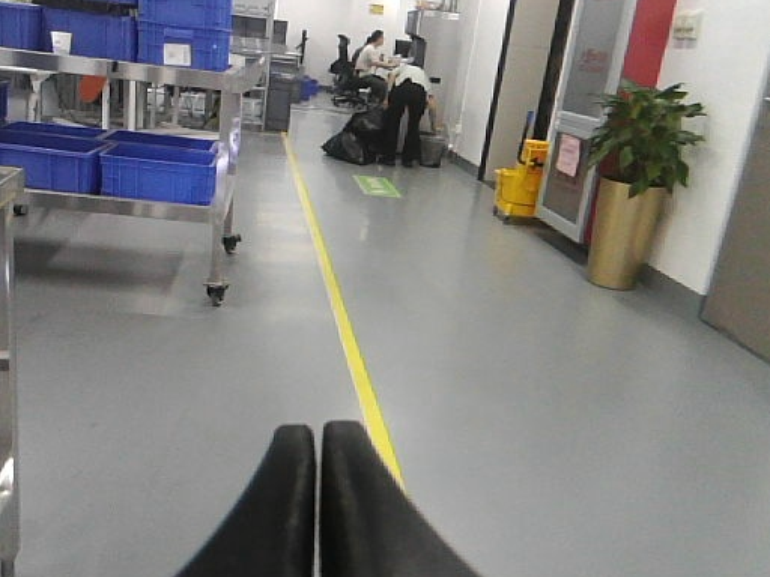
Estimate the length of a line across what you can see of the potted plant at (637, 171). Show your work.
True size: about 95.5 cm
Edge pixels: (605, 285), (660, 90)
Size in the image = sqrt((660 - 605)^2 + (285 - 90)^2) = 203 px
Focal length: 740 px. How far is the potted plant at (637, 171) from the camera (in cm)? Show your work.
Distance from the camera = focal length * true size / size in the image = 740 * 95.5 / 203 = 348.1 cm
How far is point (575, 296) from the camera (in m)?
3.576
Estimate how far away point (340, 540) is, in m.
0.088
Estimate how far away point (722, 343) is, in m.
3.182
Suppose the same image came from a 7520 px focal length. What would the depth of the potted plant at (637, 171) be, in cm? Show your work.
Distance from the camera = focal length * true size / size in the image = 7520 * 95.5 / 203 = 3537.7 cm
